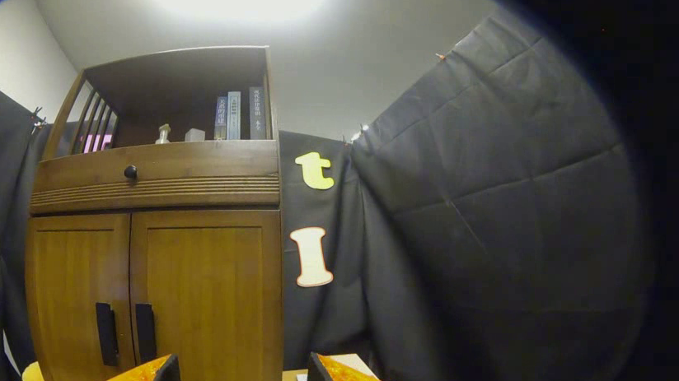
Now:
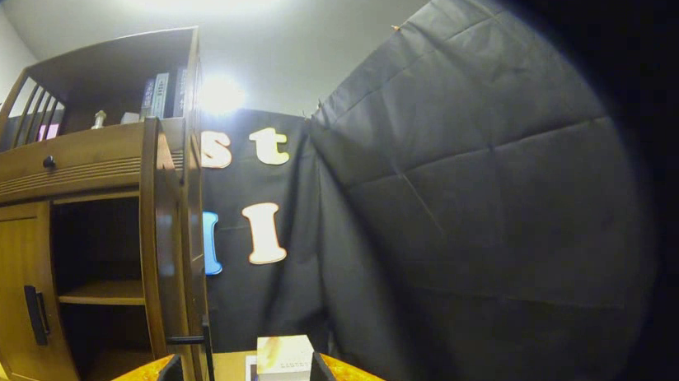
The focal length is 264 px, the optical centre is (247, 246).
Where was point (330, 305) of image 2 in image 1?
[373, 326]
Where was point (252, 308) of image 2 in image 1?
[298, 329]
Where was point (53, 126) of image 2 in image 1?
[107, 136]
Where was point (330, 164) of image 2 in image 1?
[374, 191]
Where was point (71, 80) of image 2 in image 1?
[128, 89]
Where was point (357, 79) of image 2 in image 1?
[402, 107]
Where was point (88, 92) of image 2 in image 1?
[147, 104]
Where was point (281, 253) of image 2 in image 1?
[328, 276]
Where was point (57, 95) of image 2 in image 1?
[112, 103]
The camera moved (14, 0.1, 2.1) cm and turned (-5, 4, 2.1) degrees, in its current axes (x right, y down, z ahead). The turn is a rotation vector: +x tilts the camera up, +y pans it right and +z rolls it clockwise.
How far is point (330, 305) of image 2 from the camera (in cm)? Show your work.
Match in image 1: (373, 326)
Lens distortion: too large to triangulate
Depth ~ 109.4 cm
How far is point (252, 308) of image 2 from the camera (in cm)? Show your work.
Match in image 1: (298, 329)
Lens distortion: too large to triangulate
Depth ~ 117.8 cm
